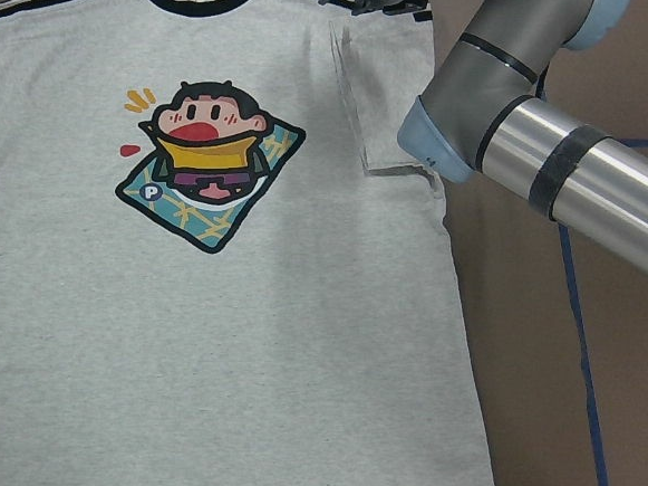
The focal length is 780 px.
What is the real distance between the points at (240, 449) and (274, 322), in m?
0.135
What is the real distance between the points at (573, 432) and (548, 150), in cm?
34.0
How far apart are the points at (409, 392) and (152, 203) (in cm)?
33.9
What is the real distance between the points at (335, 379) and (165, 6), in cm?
49.2
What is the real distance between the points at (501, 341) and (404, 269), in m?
0.124
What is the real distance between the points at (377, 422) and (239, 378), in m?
0.146
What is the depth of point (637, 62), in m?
0.941
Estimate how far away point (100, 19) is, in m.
0.947
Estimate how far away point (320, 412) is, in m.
0.790
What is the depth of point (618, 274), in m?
0.850
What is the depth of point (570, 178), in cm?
59.0
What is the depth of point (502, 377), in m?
0.804
